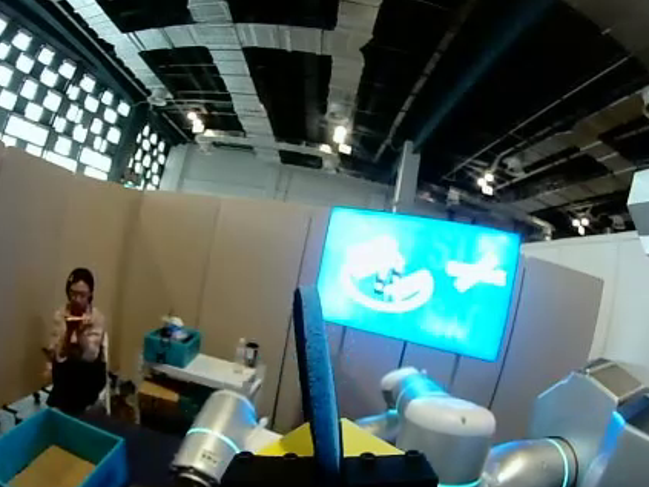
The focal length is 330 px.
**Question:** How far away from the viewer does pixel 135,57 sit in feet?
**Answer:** It's roughly 14.4 feet from the lens.

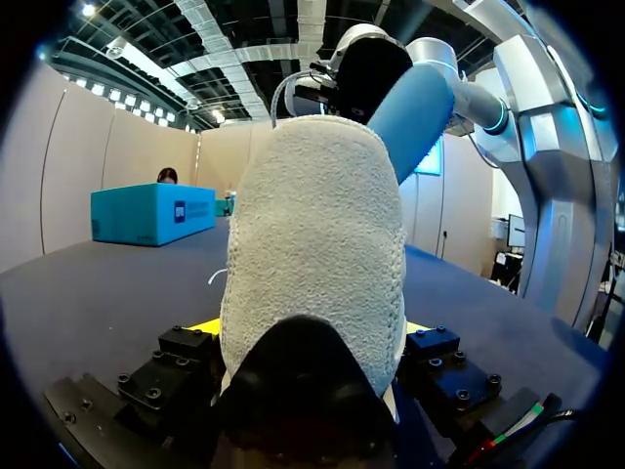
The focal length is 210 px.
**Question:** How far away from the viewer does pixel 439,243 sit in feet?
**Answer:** It's roughly 7.0 feet from the lens.

